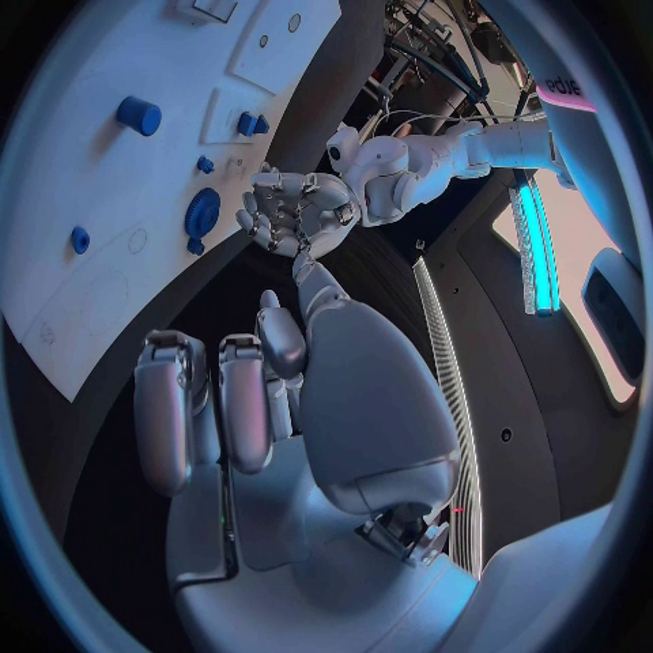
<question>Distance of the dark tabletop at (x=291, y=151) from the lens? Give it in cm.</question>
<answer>35.7 cm</answer>
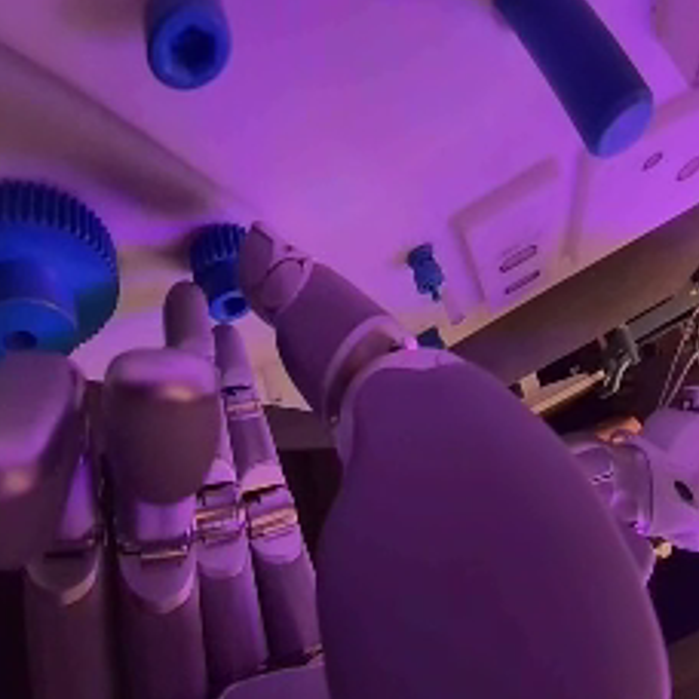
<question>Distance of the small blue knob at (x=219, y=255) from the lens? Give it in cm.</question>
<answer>12.2 cm</answer>
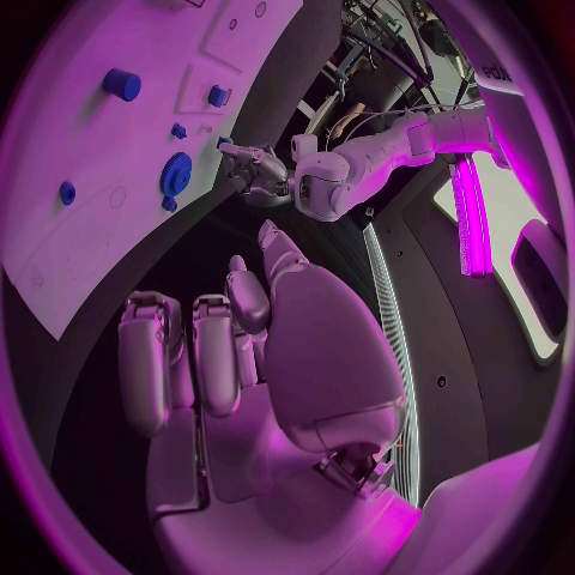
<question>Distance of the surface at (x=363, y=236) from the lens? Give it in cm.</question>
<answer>288.6 cm</answer>
